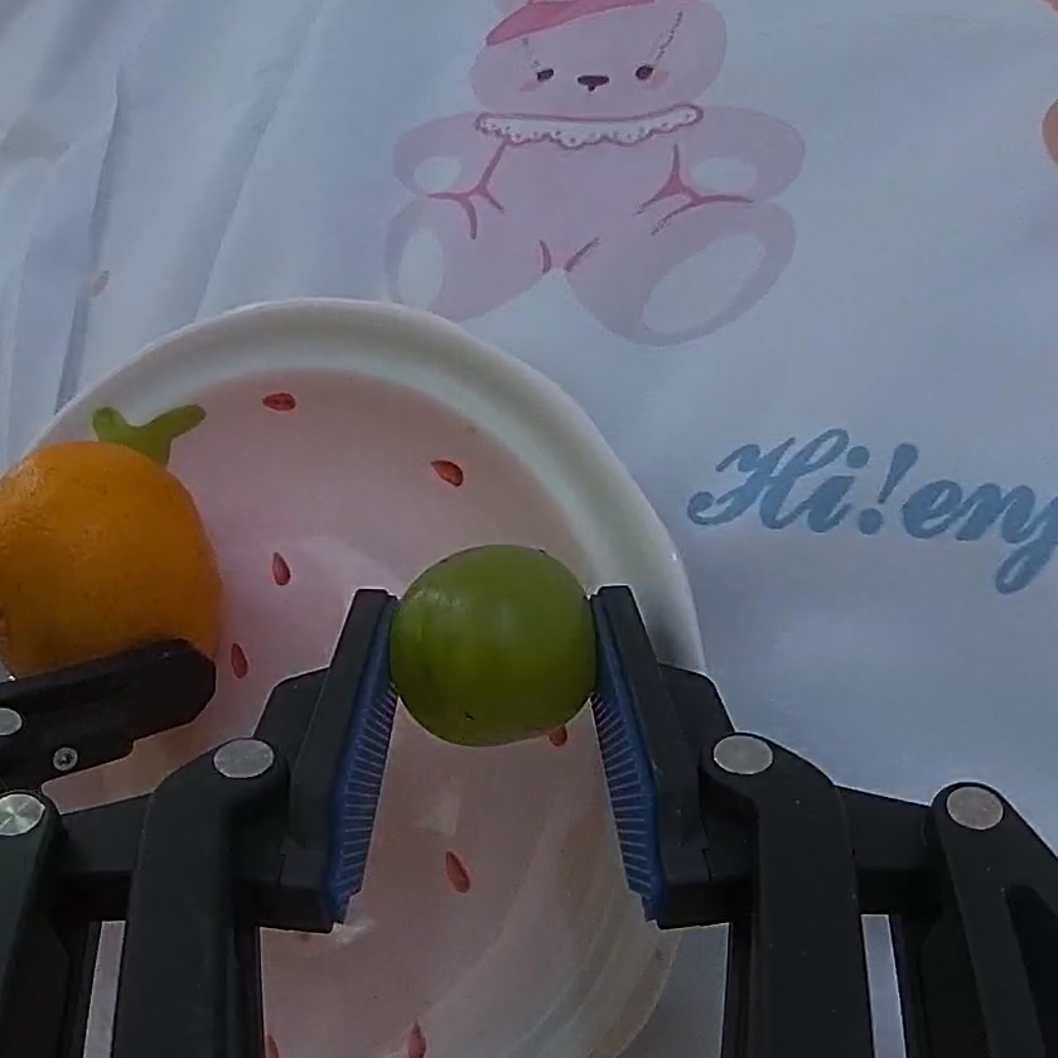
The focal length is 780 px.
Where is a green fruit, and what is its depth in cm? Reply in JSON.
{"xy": [493, 632], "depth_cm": 10.0}
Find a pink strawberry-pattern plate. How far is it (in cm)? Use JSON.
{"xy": [346, 444], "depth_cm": 17.6}
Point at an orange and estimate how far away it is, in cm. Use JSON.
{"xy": [93, 558], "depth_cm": 13.0}
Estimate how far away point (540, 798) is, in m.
0.132
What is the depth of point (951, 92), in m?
0.150
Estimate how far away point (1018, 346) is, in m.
0.125
